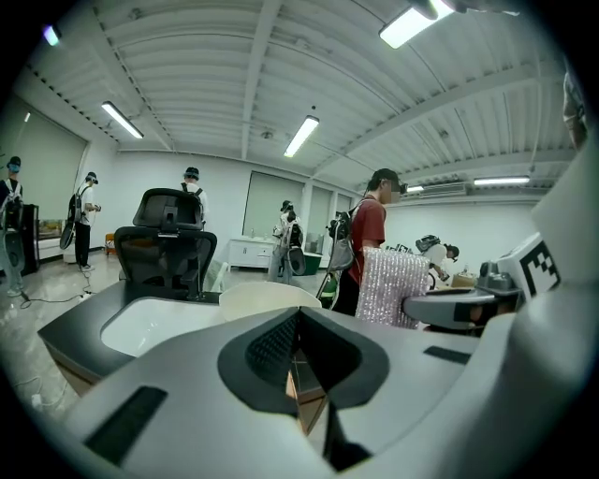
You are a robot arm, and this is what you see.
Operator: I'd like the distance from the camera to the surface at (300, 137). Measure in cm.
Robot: about 190.7 centimetres
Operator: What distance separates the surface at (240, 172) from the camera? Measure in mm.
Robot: about 3229 millimetres
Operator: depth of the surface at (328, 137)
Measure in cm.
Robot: about 219.5 centimetres
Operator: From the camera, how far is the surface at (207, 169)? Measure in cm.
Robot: about 287.7 centimetres
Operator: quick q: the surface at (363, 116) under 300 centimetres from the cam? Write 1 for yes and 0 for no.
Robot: 1
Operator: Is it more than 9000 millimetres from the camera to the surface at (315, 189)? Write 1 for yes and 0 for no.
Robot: 0
